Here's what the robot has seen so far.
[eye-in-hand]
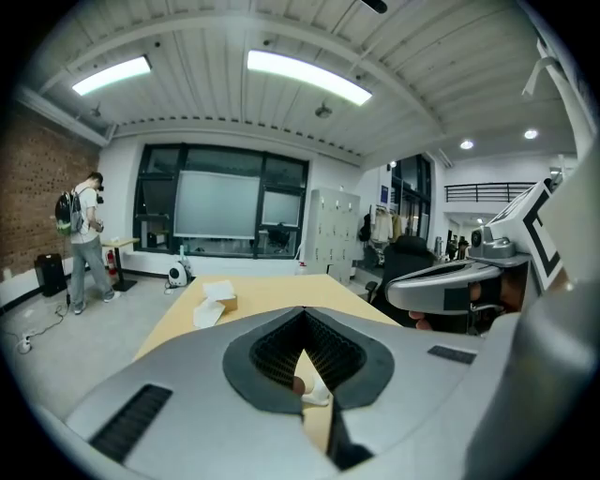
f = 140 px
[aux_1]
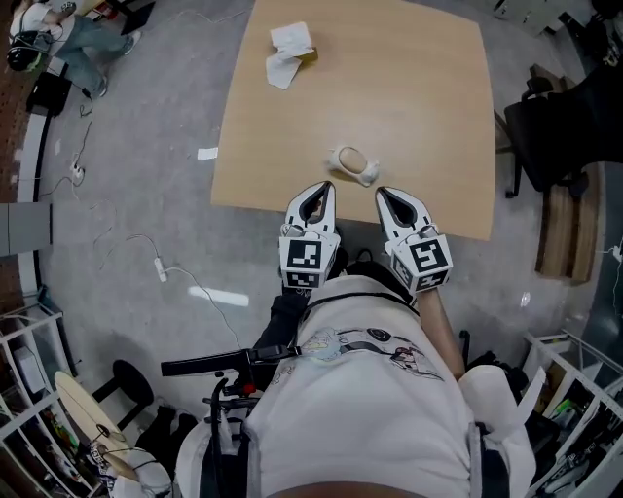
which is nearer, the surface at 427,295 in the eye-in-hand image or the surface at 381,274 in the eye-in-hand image The surface at 427,295 in the eye-in-hand image is in front.
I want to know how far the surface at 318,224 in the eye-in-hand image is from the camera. The surface at 318,224 in the eye-in-hand image sits about 7.5 feet away.
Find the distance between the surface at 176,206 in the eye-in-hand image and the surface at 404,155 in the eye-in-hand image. It's about 13.9 feet.
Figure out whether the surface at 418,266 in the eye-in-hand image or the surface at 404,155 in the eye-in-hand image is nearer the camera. It looks like the surface at 418,266 in the eye-in-hand image is nearer.
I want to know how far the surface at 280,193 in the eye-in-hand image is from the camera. Its depth is about 9.0 feet.
